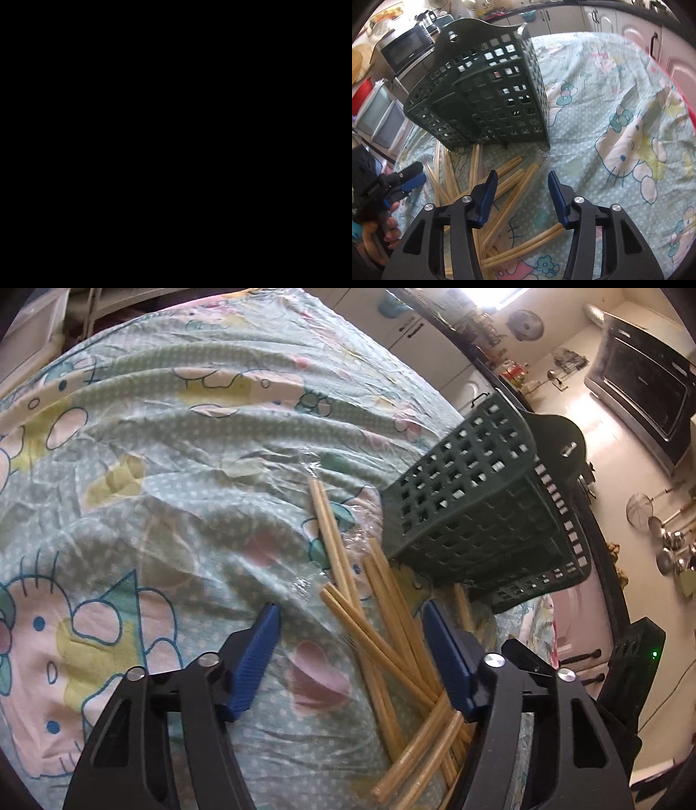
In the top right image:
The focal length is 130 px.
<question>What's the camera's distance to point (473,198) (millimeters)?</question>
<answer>80</answer>
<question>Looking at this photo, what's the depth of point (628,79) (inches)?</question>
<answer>6.4</answer>
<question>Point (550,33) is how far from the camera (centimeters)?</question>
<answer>109.5</answer>
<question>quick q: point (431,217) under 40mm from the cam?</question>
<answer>no</answer>
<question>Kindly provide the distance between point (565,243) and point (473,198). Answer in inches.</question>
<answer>3.7</answer>
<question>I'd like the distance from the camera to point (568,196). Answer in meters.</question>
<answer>0.083</answer>
